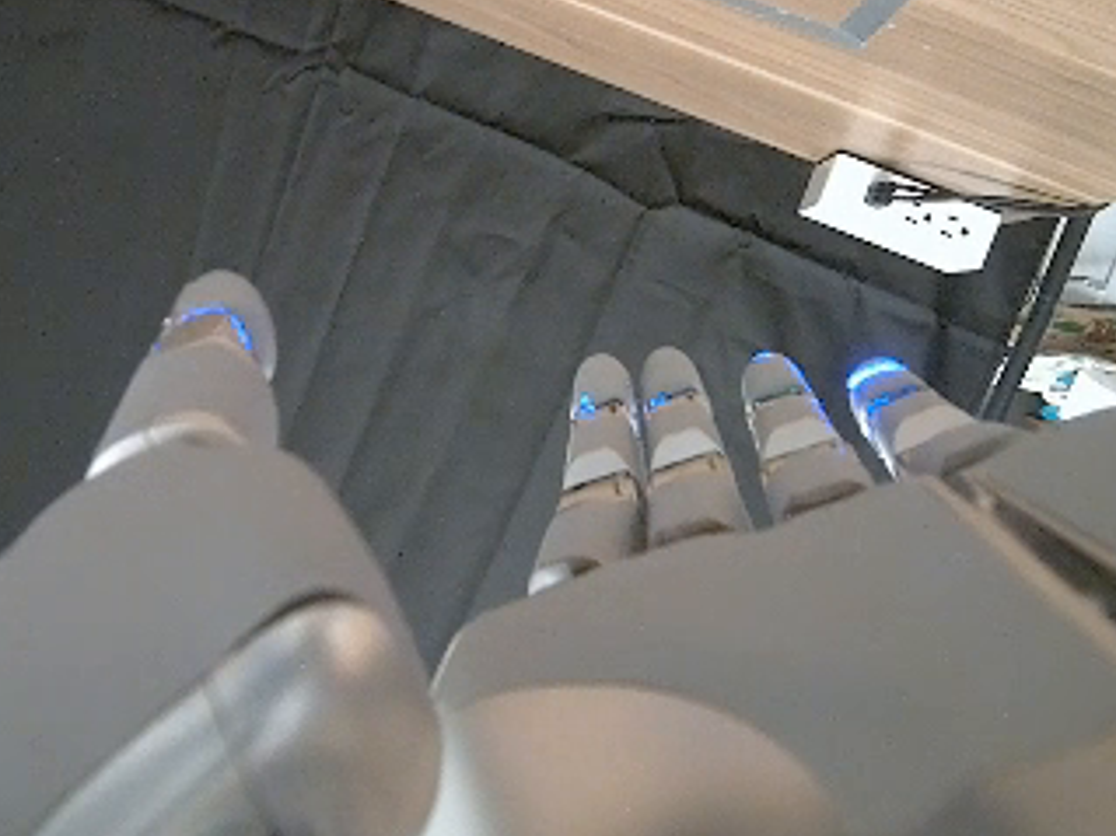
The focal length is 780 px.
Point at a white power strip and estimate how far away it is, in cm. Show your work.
Pixel: (939, 232)
Endpoints: (813, 181), (989, 250)
Apparent size = sqrt((989 - 813)**2 + (250 - 181)**2) = 189 px
True size ~ 15.1 cm
Depth = focal length * true size / apparent size = 780 * 15.1 / 189 = 62.3 cm
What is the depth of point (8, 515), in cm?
104.2
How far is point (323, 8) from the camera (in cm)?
86.8
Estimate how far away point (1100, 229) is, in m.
1.58
